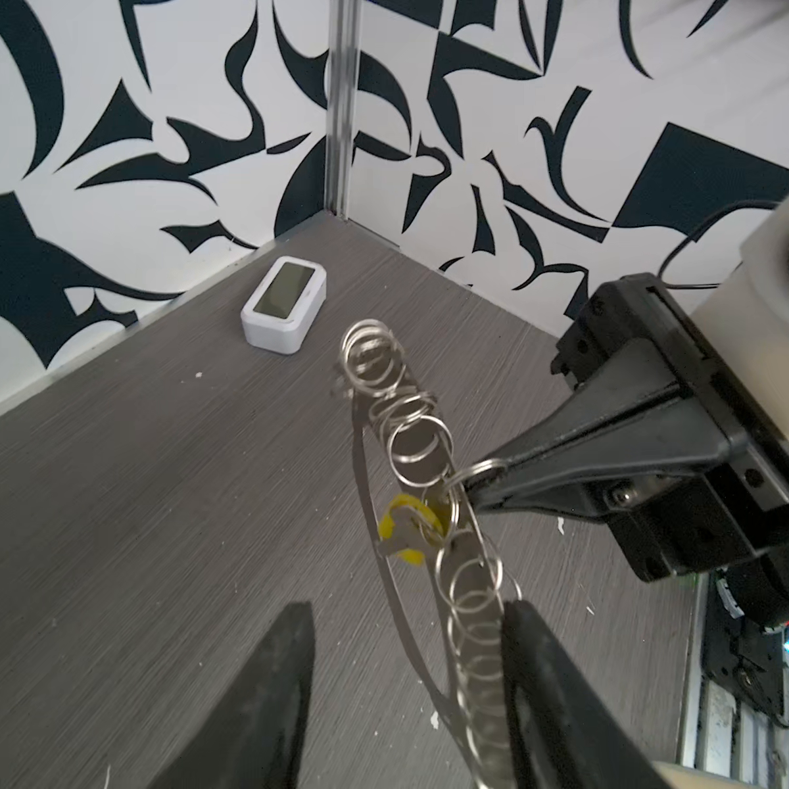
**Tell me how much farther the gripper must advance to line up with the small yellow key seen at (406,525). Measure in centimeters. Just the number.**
4.6

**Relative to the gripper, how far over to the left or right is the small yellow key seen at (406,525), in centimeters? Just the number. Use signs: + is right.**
0.2

